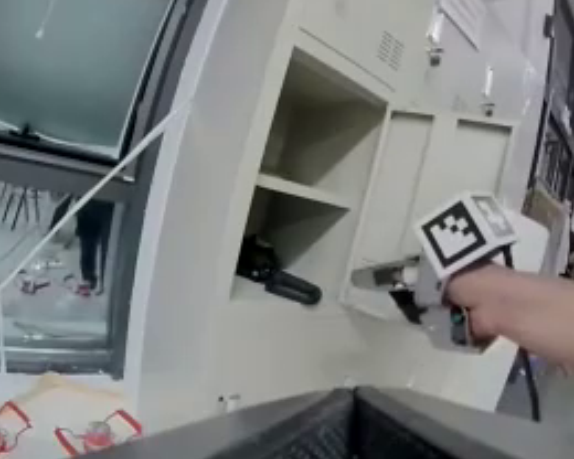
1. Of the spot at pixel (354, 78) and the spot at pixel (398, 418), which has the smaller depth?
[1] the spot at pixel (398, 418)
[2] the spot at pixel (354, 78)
1
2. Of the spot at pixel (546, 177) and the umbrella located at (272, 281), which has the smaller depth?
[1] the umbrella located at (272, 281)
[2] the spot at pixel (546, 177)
1
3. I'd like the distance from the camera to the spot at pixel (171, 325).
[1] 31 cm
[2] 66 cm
2
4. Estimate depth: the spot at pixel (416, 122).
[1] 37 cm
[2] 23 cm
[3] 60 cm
3
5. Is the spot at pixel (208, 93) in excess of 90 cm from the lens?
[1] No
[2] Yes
1
